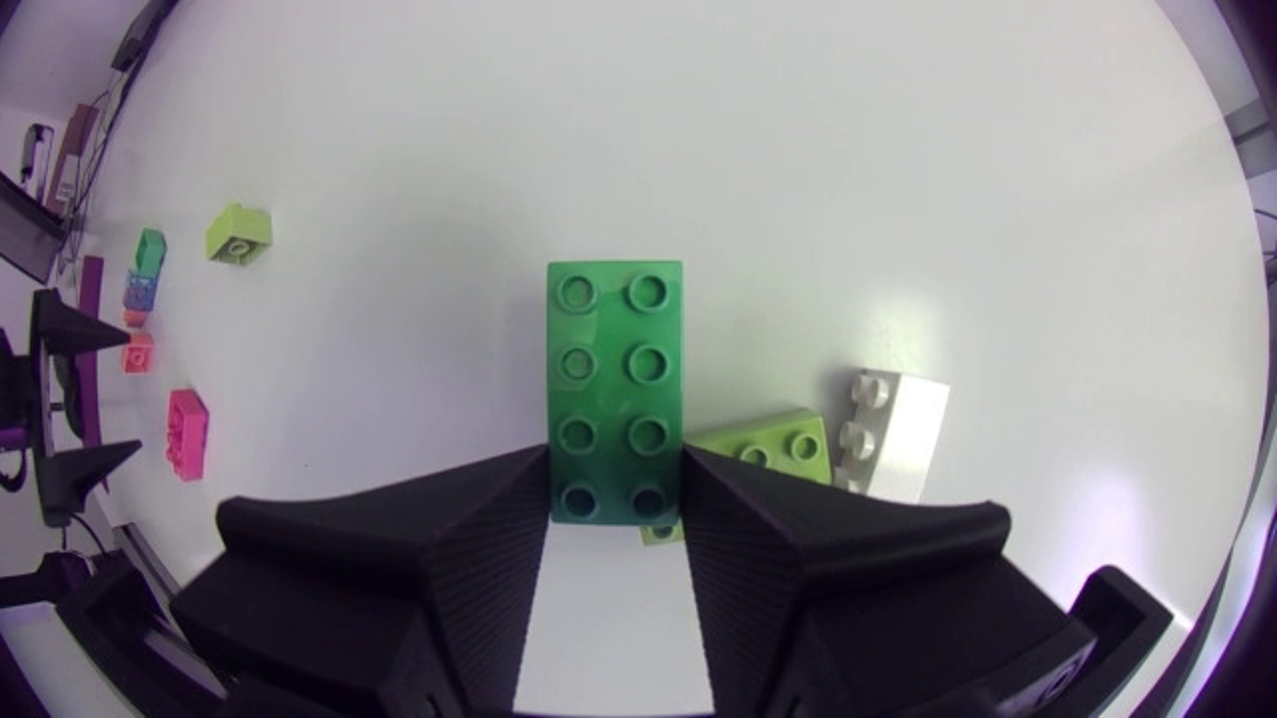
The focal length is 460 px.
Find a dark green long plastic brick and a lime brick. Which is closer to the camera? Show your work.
Dark green long plastic brick: pixel (615, 359), depth: about 10.7 cm
Lime brick: pixel (769, 443), depth: about 12.9 cm
Compare the depths: 10.7 < 12.9
Closer to the camera: dark green long plastic brick
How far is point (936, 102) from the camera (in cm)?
13.5
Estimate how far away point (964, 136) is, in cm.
13.3
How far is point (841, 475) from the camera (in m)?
0.13
